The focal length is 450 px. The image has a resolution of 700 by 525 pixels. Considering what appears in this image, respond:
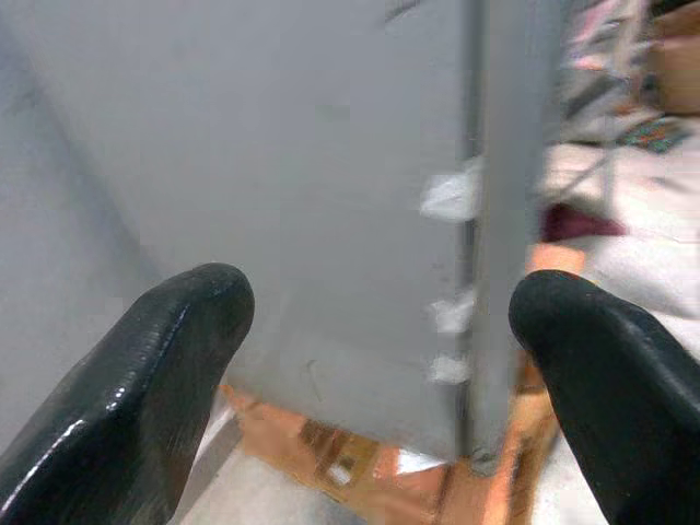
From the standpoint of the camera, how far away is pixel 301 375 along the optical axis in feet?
1.995

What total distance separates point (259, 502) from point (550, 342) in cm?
87.1

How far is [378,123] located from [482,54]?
0.074 meters

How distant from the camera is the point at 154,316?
6.9 cm

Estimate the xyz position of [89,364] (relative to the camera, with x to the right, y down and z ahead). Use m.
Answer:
(-0.037, 0.014, 0.061)

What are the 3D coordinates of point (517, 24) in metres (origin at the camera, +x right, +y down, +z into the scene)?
(0.083, -0.120, 0.222)

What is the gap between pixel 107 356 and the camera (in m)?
0.062

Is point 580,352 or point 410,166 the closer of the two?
point 580,352

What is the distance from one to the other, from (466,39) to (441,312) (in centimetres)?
22.0

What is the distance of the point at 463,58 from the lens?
0.777 feet

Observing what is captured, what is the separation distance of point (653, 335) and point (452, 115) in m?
0.215

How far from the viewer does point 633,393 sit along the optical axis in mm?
66

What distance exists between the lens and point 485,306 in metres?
0.363

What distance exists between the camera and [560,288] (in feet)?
0.290

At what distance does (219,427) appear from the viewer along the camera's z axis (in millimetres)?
846

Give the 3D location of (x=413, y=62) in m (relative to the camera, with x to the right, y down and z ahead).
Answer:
(0.034, -0.112, 0.246)

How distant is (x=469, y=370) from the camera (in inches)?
16.93

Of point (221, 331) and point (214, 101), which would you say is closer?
point (221, 331)

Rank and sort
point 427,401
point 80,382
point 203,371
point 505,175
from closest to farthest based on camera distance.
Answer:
point 80,382 → point 203,371 → point 505,175 → point 427,401

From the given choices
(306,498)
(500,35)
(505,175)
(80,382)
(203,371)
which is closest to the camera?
(80,382)

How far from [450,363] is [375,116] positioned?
25.4cm

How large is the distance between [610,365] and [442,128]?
22.0 cm

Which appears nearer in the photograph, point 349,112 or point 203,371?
point 203,371
